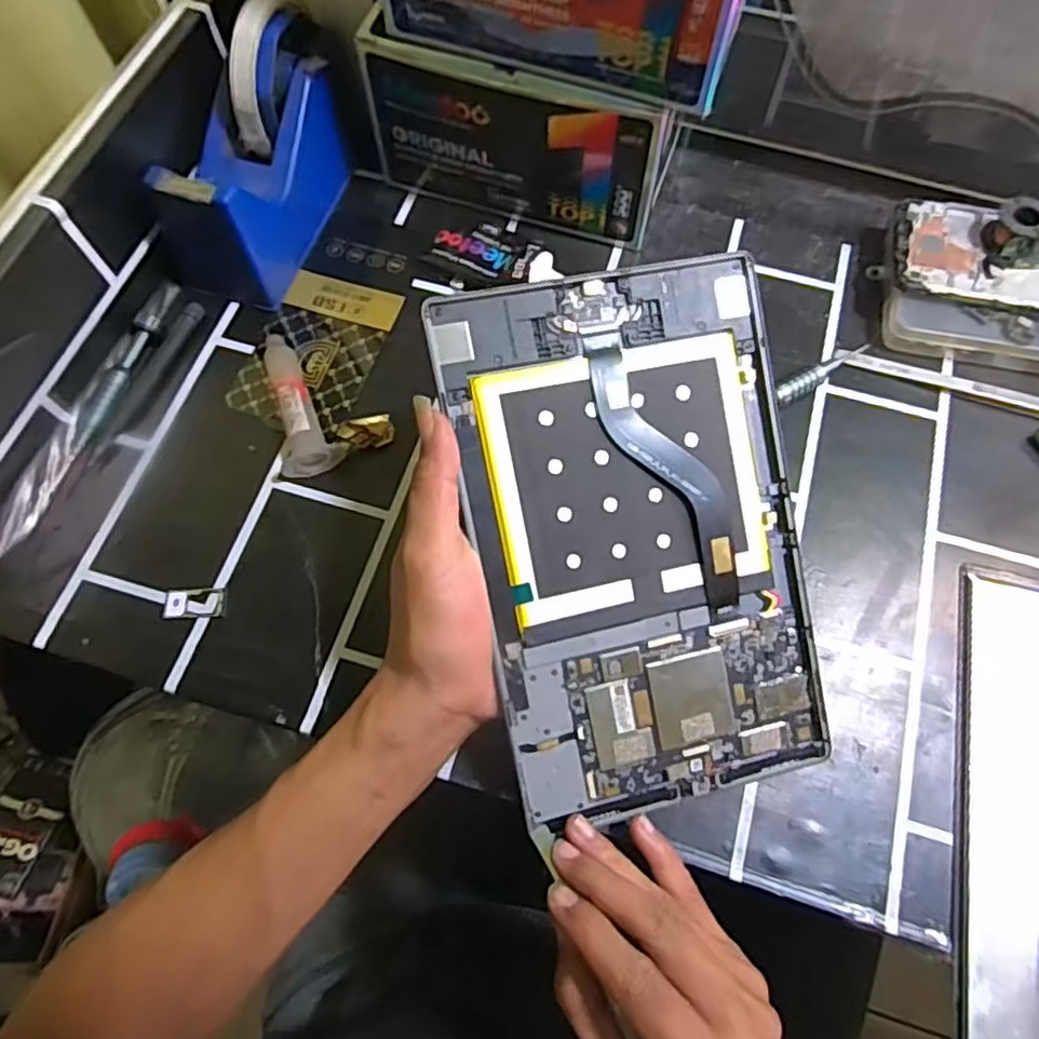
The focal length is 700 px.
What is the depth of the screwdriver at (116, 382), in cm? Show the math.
Edge pixels: (170, 281), (71, 452)
Physical size across the view: about 11.2 cm
Size in pixels = sqrt((170 - 71)^2 + (452 - 281)^2) = 198 px
Distance from the camera = focal length * physical size / size in pixels = 700 * 11.2 / 198 = 39.6 cm
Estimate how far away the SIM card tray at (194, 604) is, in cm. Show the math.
Edge pixels: (163, 603), (226, 603)
Physical size across the view: about 3.2 cm
Size in pixels = 226 - 163 = 63 px
Distance from the camera = focal length * physical size / size in pixels = 700 * 3.2 / 63 = 35.6 cm
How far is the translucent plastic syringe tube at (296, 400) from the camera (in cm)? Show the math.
Edge pixels: (279, 333), (304, 479)
Physical size across the view: about 8.3 cm
Size in pixels = sqrt((304 - 279)^2 + (479 - 333)^2) = 148 px
Distance from the camera = focal length * physical size / size in pixels = 700 * 8.3 / 148 = 39.3 cm
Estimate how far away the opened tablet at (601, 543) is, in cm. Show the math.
Edge pixels: (579, 275), (674, 803)
Physical size across the view: about 23.8 cm
Size in pixels = sqrt((674 - 579)^2 + (803 - 275)^2) = 536 px
Distance from the camera = focal length * physical size / size in pixels = 700 * 23.8 / 536 = 31.1 cm
